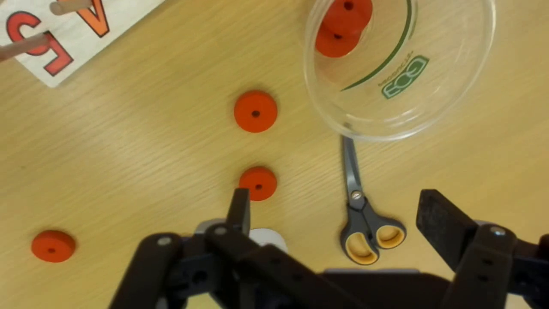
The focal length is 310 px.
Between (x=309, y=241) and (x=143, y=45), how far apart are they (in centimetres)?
26.9

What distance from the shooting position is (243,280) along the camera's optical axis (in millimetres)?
94

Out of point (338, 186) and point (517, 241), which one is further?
point (338, 186)

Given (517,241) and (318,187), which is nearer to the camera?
(517,241)

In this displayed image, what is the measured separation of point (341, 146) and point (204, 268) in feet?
0.724

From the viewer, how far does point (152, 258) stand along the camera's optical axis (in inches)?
3.86

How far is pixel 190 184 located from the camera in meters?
0.307

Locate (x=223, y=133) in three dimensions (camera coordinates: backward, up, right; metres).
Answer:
(-0.283, 0.021, -0.047)

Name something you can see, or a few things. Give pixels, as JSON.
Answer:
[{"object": "clear cup", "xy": [405, 76]}]

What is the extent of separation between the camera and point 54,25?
0.211 m

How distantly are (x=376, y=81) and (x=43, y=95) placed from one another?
272 mm

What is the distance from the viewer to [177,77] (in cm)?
25.1

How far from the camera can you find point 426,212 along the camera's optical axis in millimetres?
151

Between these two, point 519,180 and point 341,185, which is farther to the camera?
point 519,180

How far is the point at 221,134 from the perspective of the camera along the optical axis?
0.284 metres

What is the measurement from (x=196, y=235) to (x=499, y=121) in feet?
1.089

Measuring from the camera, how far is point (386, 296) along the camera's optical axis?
86 millimetres

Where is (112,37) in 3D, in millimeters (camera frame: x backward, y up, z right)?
(-220, 83, -114)
